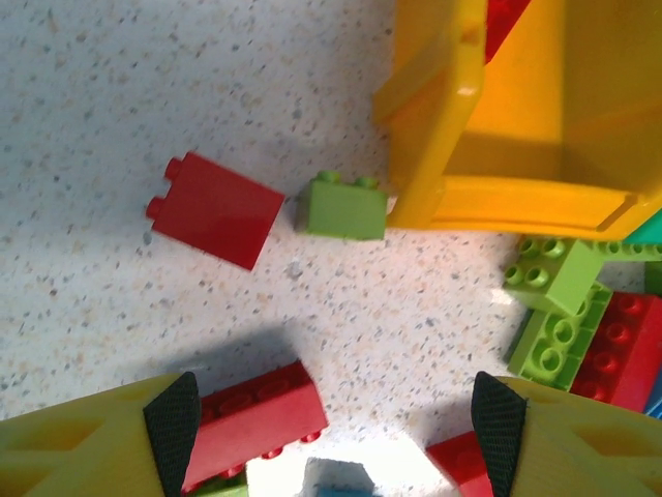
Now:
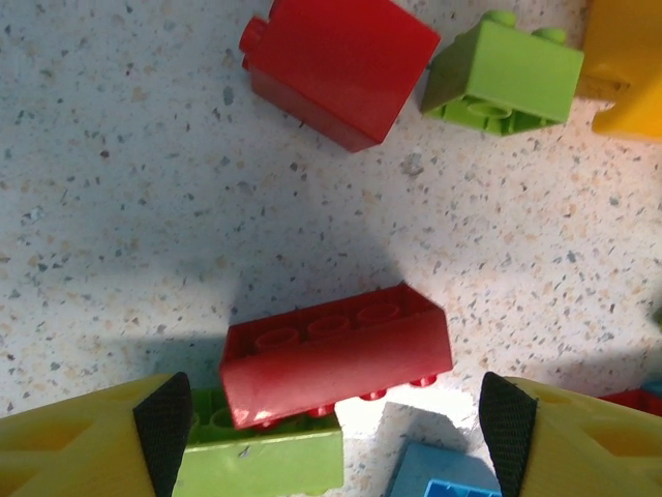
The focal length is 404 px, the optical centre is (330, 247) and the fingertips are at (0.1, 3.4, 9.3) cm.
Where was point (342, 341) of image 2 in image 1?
[240, 416]
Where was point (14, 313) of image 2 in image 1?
out of view
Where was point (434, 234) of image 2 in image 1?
[318, 319]
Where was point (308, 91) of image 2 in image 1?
[195, 243]
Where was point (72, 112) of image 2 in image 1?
[27, 264]
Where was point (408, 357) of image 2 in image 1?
[292, 421]
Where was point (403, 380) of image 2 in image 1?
[292, 439]
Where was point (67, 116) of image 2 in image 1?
[23, 268]
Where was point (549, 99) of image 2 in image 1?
[368, 226]
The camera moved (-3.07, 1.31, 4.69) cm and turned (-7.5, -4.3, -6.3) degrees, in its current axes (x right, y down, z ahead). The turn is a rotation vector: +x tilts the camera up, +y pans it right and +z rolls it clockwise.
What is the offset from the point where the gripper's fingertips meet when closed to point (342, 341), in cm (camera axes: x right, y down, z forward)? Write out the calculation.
In image 1: (240, 416)
Lens distortion: small
With the camera's turn undone = (240, 416) rotated by (7.5, 4.3, 6.3) degrees = (260, 346)
Shift in x = 260 - 342 = -82 px
Pixels from centre = 260 - 330 = -70 px
Depth = (focal length * move right - pixels from centre * move ahead) / shift = (404 * (-3.07) - (-70) * 4.69) / (-82) = (-1240.28 - (-328.3)) / (-82) = -911.98 / (-82) = 11.1 cm
Right of the camera = (x - centre x) * depth / focal length = (342 - 330) * 11.1 / 404 = 0.3 cm
Down from the camera = (y - centre y) * depth / focal length = (341 - 247) * 11.1 / 404 = 2.6 cm
Offset = (right, down, depth) - fingertips = (0.3, 2.6, 11.1) - (0.1, 3.4, 9.3) = (0.2, -0.8, 1.8) cm
Is that point where the fingertips would close? no
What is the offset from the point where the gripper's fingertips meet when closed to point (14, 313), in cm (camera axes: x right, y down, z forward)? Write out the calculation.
In image 1: out of view, so can't triangulate
Depth by eye ~ 12.4 cm
Right of the camera = (x - centre x) * depth / focal length = (14 - 330) * 12.4 / 404 = -9.7 cm
Down from the camera = (y - centre y) * depth / focal length = (313 - 247) * 12.4 / 404 = 2.0 cm
Offset = (right, down, depth) - fingertips = (-9.7, 2.0, 12.4) - (0.1, 3.4, 9.3) = (-9.8, -1.4, 3.1) cm
Is that point where the fingertips would close? no
